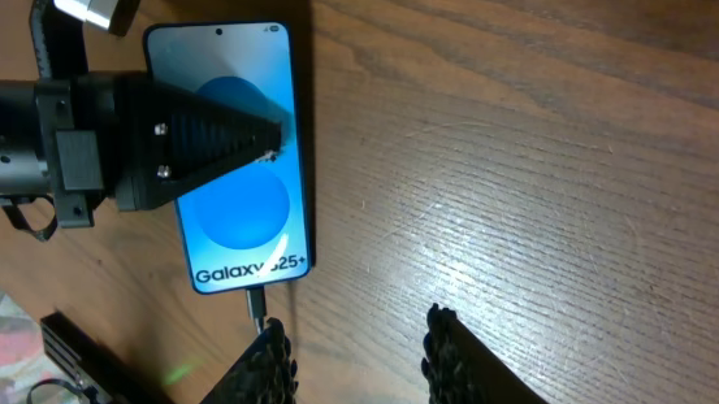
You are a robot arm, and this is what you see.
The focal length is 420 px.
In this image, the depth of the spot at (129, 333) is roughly 44cm.
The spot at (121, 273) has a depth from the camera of 42cm.
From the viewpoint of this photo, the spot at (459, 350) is 8cm away.
